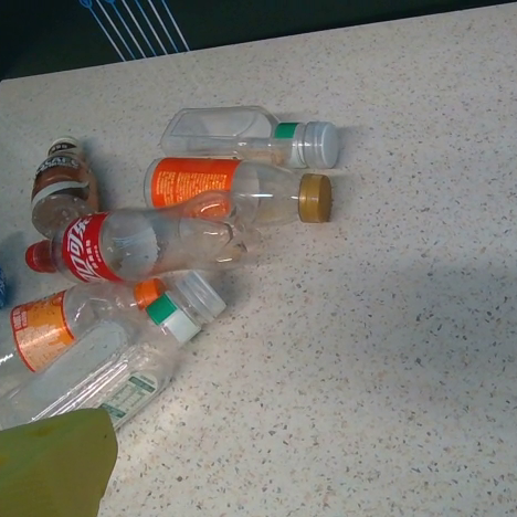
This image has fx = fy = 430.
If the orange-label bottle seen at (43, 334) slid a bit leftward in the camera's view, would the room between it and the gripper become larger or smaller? larger
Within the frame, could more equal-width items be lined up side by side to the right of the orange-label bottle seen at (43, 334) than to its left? yes
